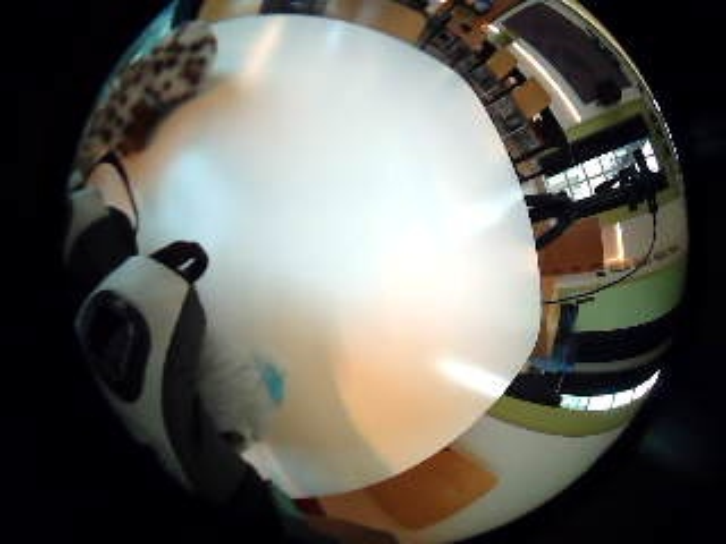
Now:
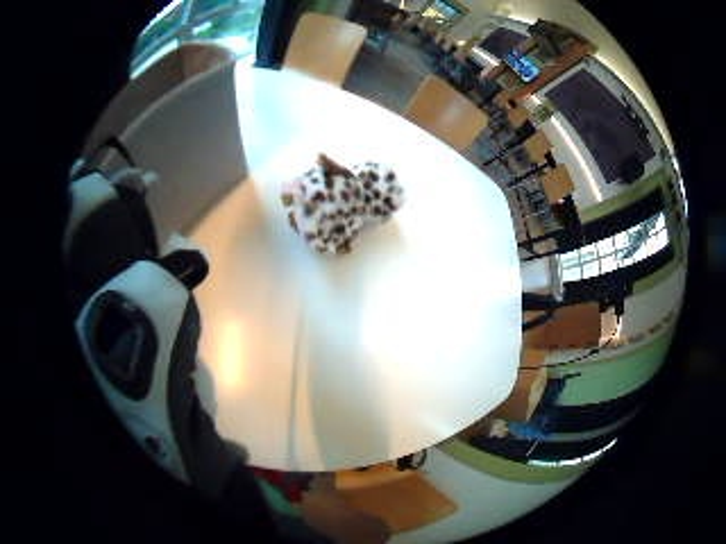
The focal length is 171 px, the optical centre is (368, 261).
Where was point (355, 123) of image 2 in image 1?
out of view
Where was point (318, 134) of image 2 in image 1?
out of view
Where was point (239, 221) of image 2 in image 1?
out of view
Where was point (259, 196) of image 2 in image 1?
out of view
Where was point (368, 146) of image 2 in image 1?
out of view
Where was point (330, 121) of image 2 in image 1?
out of view
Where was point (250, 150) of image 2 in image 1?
out of view
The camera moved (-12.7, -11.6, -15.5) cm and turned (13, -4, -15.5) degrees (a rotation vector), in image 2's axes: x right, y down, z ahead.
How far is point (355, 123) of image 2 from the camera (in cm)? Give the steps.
In image 1: out of view, so can't triangulate
Depth ≈ 29.1 cm
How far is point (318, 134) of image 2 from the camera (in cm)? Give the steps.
In image 1: out of view, so can't triangulate
Depth ≈ 25.4 cm
